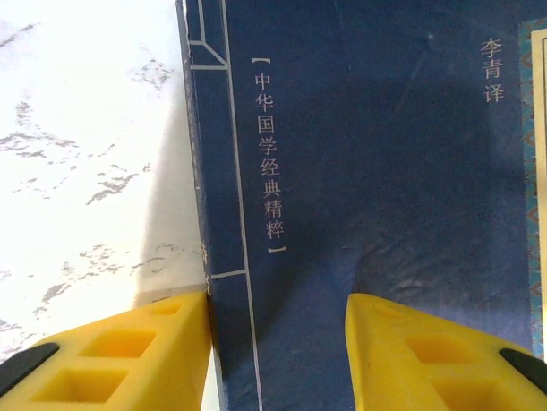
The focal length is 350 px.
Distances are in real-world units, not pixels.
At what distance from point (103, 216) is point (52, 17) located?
0.05 meters

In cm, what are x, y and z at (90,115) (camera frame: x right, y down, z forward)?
(-4.5, -2.2, 8.5)

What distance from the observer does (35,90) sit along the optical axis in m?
0.08

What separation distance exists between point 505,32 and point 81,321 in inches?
5.46

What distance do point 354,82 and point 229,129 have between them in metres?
0.04

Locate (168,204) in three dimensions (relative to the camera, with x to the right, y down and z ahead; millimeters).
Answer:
(-27, 0, 91)

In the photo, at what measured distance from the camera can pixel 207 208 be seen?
3.36 inches

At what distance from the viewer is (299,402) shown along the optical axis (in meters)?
0.10

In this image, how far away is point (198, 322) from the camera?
82 mm

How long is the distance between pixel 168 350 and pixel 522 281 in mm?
103

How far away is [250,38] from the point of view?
0.283 feet

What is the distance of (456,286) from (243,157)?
2.90 inches

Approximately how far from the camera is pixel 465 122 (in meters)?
0.10

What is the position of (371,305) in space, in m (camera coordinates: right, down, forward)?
(0.023, 0.023, 0.081)

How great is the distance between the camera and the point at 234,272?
8.8 centimetres

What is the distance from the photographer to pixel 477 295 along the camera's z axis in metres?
0.10

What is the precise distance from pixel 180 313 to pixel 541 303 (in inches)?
4.15

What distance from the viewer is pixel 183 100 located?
0.299 feet
